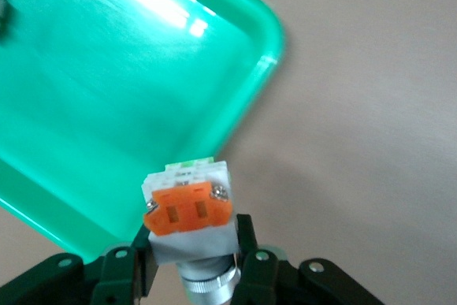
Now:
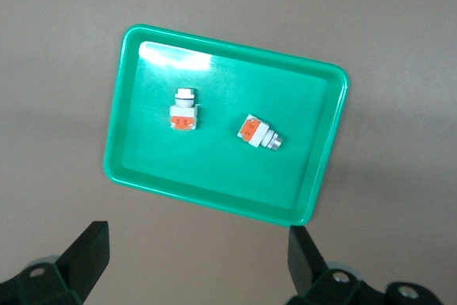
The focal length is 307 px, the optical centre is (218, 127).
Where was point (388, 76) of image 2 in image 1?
[364, 72]
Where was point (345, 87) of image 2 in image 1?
[269, 57]
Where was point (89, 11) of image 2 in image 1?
out of view
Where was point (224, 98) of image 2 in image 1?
[58, 3]
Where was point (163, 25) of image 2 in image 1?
out of view
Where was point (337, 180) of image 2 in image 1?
hidden
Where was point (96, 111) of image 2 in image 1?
out of view
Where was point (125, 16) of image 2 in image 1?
out of view
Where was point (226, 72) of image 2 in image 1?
out of view
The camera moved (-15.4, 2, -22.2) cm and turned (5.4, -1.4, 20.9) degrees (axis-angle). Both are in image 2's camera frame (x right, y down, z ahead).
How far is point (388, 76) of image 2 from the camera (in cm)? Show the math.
In image 1: (364, 72)
Lens distortion: small
Without the rotation = (364, 72) rotated by (-5.4, 1.4, -20.9) degrees = (346, 51)
Parallax in x = 346 - 388 = -42 px
Pixels from centre = 346 - 218 = 128 px
Depth = (focal length × move right - pixels from centre × move ahead) / parallax = (307 × (-15.4) - 128 × (-22.2)) / (-42) = (-4727.8 - (-2841.6)) / (-42) = -1886.2 / (-42) = 44.9 cm
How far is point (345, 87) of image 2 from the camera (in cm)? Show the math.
In image 1: (269, 57)
Lens distortion: small
Without the rotation = (269, 57) rotated by (-5.4, 1.4, -20.9) degrees = (253, 71)
Parallax in x = 253 - 345 = -92 px
Pixels from centre = 253 - 218 = 35 px
Depth = (focal length × move right - pixels from centre × move ahead) / parallax = (307 × (-15.4) - 35 × (-22.2)) / (-92) = (-4727.8 - (-777)) / (-92) = -3950.8 / (-92) = 42.9 cm
